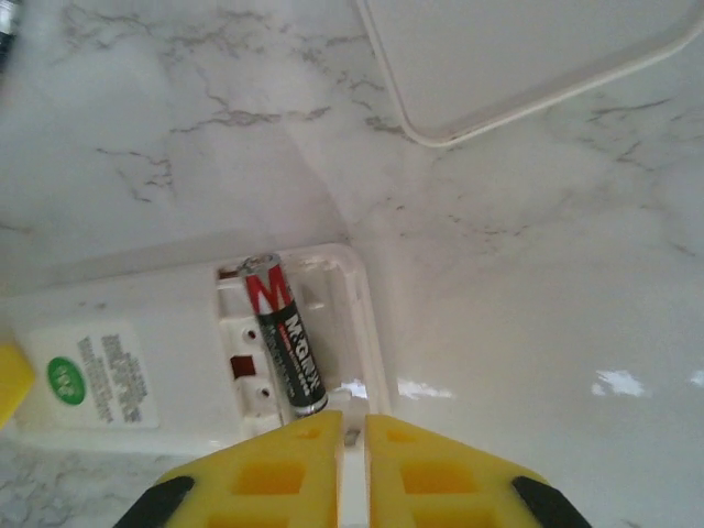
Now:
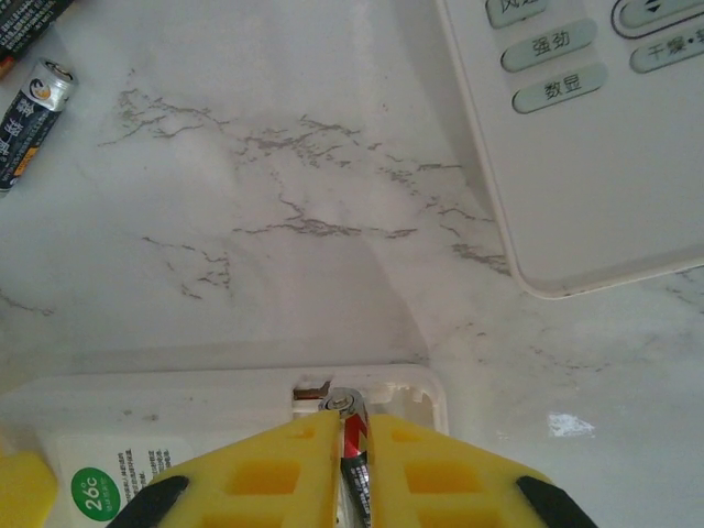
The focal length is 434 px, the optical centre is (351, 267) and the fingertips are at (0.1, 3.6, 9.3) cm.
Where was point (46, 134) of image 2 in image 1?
[6, 59]
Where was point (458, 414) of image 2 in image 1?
[382, 294]
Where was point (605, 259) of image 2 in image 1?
[487, 96]
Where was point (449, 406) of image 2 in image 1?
[371, 285]
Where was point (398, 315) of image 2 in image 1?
[320, 196]
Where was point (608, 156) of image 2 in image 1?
out of view
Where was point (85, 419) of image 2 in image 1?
[51, 314]
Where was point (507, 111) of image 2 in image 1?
out of view
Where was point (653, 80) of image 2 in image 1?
out of view
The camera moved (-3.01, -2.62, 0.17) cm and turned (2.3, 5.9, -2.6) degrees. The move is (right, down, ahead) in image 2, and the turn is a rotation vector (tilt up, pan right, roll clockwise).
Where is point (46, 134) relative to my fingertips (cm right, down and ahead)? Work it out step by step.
Match in image 1: (6, 59)
Lens distortion: small
Without the rotation = (6, 59) rotated by (-2.3, -5.9, 2.6) degrees = (-55, 45)
Parallax in x = -55 - 46 = -101 px
Pixels from centre = -55 - 351 = -406 px
Depth = (focal length · move right - pixels from centre · move ahead) / parallax = (434 · (-3.01) - (-406) · 0.17) / (-101) = (-1306.34 - (-69.02)) / (-101) = -1237.32 / (-101) = 12.3 cm
Right of the camera = (x - centre x) · depth / focal length = (46 - 351) · 12.3 / 434 = -8.6 cm
Down from the camera = (y - centre y) · depth / focal length = (134 - 267) · 12.3 / 434 = -3.8 cm
From the fingertips = (right, down, depth) - fingertips = (-8.6, -3.8, 12.3) - (0.1, 3.6, 9.3) = (-8.7, -7.4, 3.0) cm
Between the fingers? no
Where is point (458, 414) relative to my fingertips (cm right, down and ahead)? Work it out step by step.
Match in image 1: (382, 294)
Lens distortion: small
Without the rotation = (382, 294) rotated by (-2.3, -5.9, 2.6) degrees = (336, 312)
Parallax in x = 336 - 458 = -122 px
Pixels from centre = 336 - 351 = -15 px
Depth = (focal length · move right - pixels from centre · move ahead) / parallax = (434 · (-3.01) - (-15) · 0.17) / (-122) = (-1306.34 - (-2.55)) / (-122) = -1303.79 / (-122) = 10.7 cm
Right of the camera = (x - centre x) · depth / focal length = (458 - 351) · 10.7 / 434 = 2.6 cm
Down from the camera = (y - centre y) · depth / focal length = (414 - 267) · 10.7 / 434 = 3.6 cm
From the fingertips = (right, down, depth) - fingertips = (2.6, 3.6, 10.7) - (0.1, 3.6, 9.3) = (2.5, 0.0, 1.4) cm
Between the fingers? maybe
